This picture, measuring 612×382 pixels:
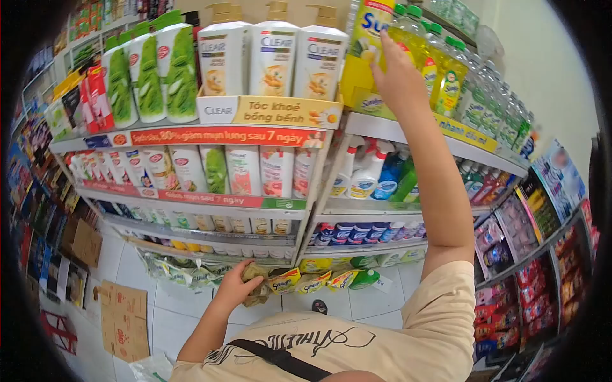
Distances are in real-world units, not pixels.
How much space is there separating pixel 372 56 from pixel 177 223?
36.39 inches

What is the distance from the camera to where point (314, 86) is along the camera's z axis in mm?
330

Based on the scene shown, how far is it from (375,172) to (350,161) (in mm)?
114

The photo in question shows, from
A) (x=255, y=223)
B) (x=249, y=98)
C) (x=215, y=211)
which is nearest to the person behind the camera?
(x=249, y=98)

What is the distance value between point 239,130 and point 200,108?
95 mm

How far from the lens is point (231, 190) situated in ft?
1.876

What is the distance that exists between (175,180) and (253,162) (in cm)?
29.1

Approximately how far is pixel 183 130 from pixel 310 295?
1371 mm

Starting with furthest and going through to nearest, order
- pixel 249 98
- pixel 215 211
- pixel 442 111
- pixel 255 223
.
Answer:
1. pixel 255 223
2. pixel 215 211
3. pixel 442 111
4. pixel 249 98

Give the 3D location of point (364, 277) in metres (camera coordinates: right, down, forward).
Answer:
(0.409, 0.682, 1.233)

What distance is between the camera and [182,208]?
68.1cm

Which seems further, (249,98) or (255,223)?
(255,223)

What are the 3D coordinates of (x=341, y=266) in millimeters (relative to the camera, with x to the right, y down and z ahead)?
(256, 631, 1347)

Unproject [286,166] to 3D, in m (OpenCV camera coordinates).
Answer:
(-0.055, -0.042, 0.522)

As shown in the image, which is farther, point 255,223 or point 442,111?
point 255,223

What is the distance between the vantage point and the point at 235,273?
14.63 inches

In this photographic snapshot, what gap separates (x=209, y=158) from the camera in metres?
0.459

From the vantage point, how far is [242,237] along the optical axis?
81.1 centimetres

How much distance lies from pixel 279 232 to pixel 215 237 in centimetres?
29.8

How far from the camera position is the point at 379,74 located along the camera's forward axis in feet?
0.836

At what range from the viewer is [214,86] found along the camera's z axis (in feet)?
0.973

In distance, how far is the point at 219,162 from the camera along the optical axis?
1.559ft
